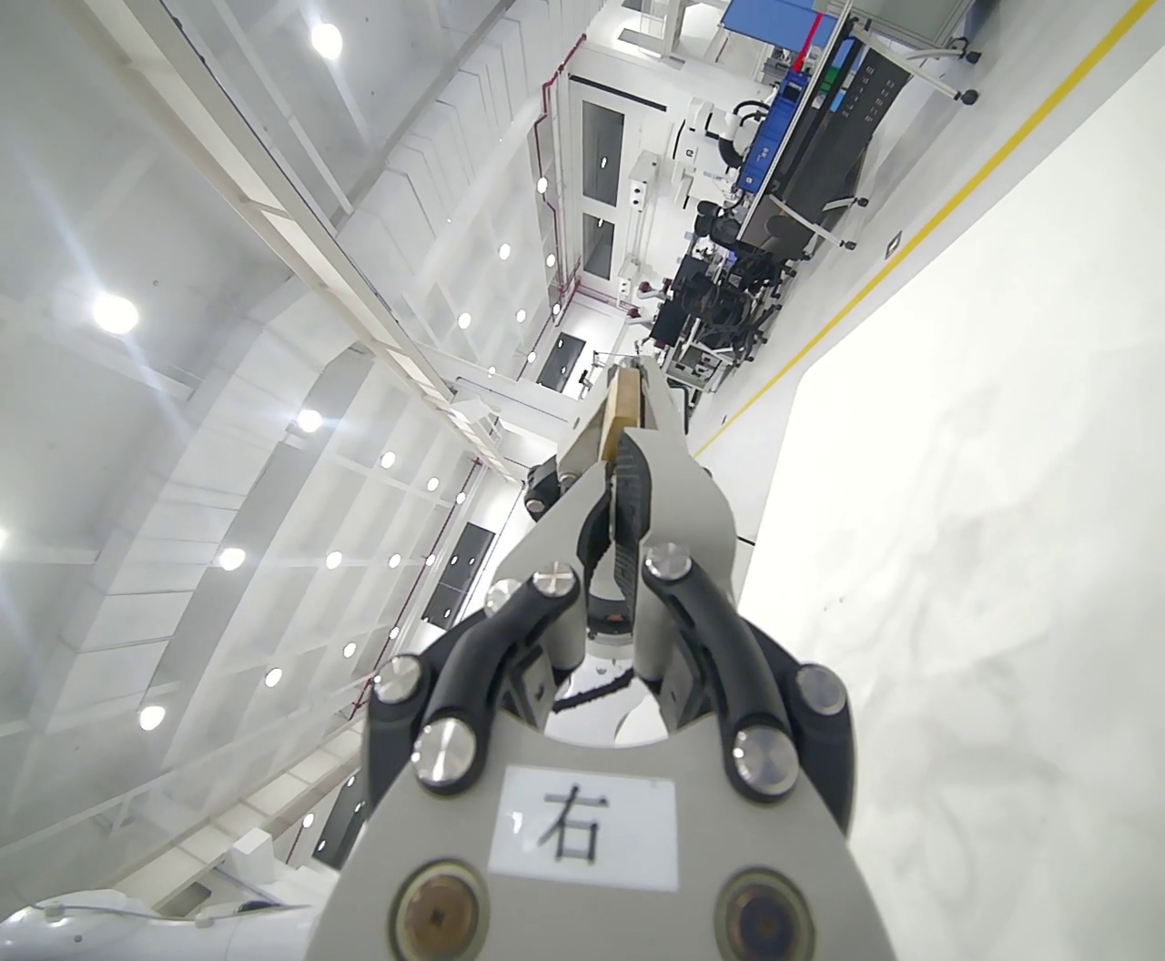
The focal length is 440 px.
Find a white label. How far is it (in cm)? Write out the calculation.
Position in the image: (564, 825)
Opposite edges: (497, 818), (676, 837)
Span in pixels = sqrt((676 - 497)**2 + (837 - 818)**2) = 180 px
True span ~ 2.2 cm
Distance = focal length * true span / span in pixels = 440 * 2.2 / 180 = 5.4 cm
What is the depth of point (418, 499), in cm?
610.2
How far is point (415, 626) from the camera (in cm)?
611.5
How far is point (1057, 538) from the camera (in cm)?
20.9
